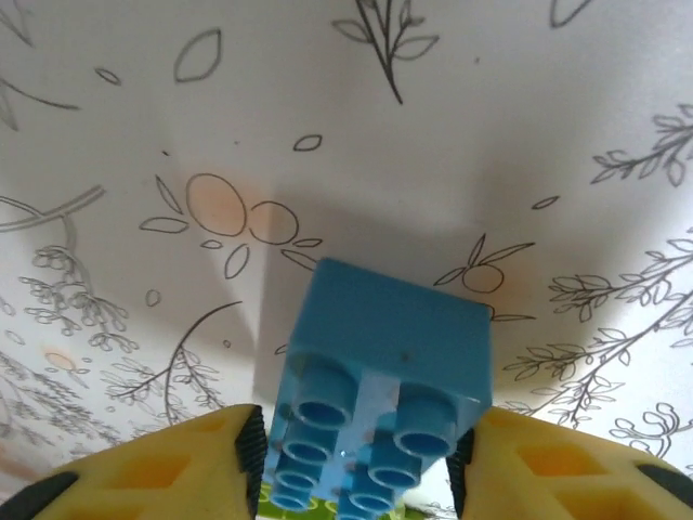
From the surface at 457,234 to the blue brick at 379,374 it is 1 inch.
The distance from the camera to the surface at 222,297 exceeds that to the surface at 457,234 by 1 inch.
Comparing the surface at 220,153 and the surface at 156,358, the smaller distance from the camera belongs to the surface at 220,153.
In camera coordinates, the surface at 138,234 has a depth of 3 inches.
